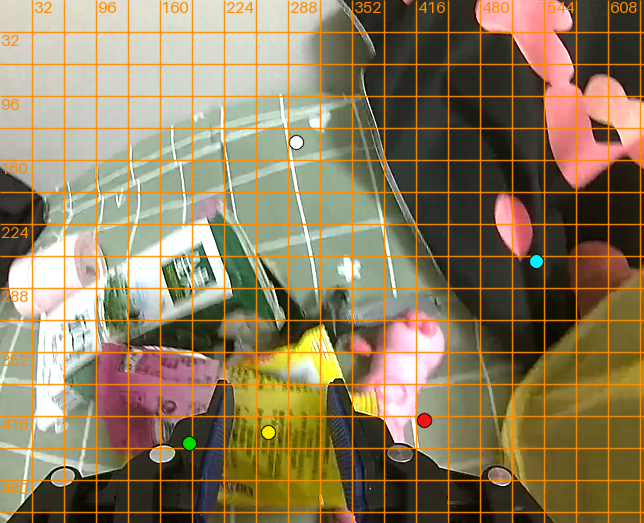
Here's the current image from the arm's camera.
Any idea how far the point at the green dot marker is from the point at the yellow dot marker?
55 mm
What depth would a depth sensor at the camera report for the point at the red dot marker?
161 mm
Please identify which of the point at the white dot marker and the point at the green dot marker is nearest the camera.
the point at the green dot marker
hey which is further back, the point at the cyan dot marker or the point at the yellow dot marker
the point at the cyan dot marker
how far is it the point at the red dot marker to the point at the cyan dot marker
106 mm
